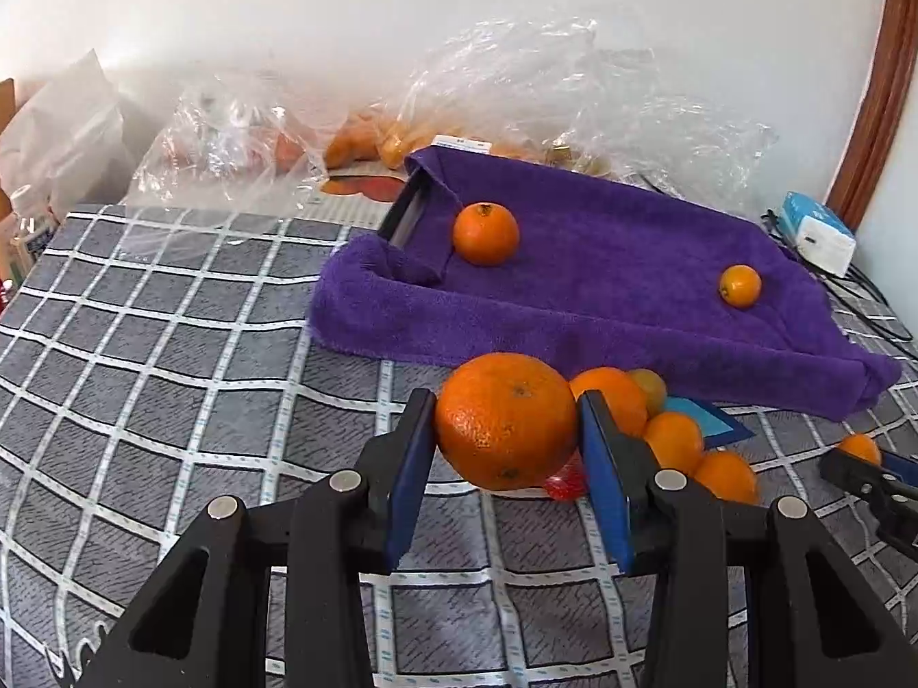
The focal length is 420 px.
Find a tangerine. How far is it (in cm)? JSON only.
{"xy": [507, 412], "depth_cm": 10.0}
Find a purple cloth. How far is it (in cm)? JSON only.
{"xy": [614, 270], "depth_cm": 29.7}
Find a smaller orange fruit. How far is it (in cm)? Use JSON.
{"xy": [739, 285], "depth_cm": 28.3}
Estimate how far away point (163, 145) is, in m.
0.234
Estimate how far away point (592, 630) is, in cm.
10.9
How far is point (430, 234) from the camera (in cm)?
27.6
